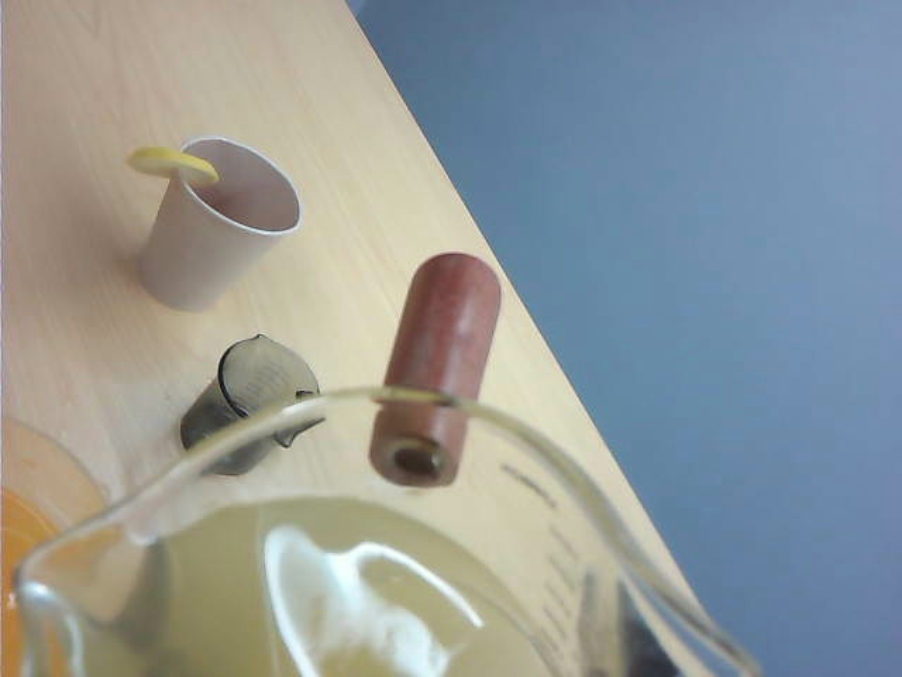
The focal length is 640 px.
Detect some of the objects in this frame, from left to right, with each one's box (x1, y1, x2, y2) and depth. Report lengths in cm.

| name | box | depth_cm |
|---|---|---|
| yellow lemon slice | [127, 147, 220, 185] | 33.2 |
| white paper cup | [138, 137, 302, 310] | 36.4 |

